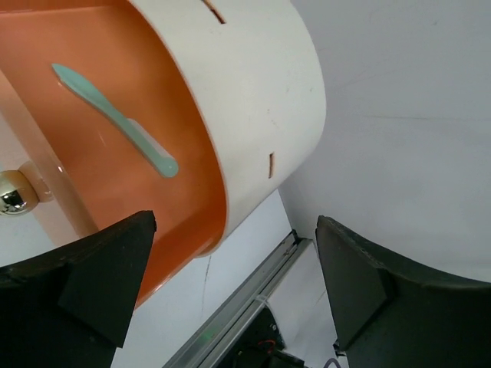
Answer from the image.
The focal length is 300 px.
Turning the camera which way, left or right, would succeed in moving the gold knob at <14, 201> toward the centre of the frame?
left
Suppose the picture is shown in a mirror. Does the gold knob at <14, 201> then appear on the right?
yes
